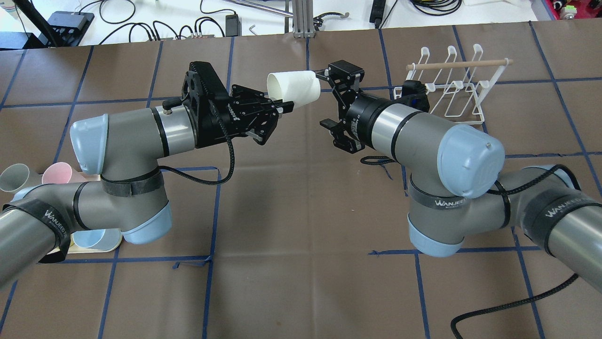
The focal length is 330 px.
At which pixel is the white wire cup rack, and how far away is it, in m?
(471, 80), 0.923 m
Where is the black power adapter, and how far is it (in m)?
(233, 24), 1.203 m
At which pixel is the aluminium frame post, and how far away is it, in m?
(303, 10), 0.973 m
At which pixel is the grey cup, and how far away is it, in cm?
(16, 175), 85.9 cm
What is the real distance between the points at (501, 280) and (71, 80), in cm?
134.2
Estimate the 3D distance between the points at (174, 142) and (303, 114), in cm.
52.5
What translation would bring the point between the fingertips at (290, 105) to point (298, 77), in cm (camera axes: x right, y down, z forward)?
1.4, -4.9, -0.4
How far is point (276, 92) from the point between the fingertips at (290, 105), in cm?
6.6
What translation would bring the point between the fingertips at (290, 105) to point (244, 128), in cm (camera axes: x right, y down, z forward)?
-7.1, 5.1, -7.4
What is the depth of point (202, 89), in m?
0.443
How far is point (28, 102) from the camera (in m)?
1.033
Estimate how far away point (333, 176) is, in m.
0.866
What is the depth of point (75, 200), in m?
0.474
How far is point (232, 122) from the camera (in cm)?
52.0
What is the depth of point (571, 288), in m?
0.732
